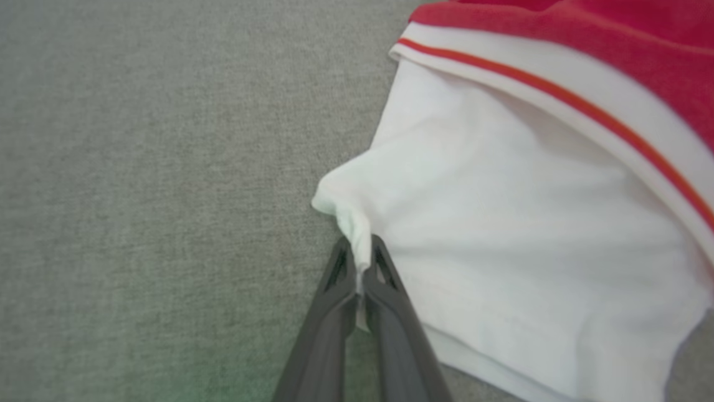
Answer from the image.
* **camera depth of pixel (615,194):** 0.10 m.
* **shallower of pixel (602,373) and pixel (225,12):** Pixel (602,373).
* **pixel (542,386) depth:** 0.08 m.
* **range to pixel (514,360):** 0.08 m.
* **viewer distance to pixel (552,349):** 0.09 m.
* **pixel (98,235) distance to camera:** 0.09 m.
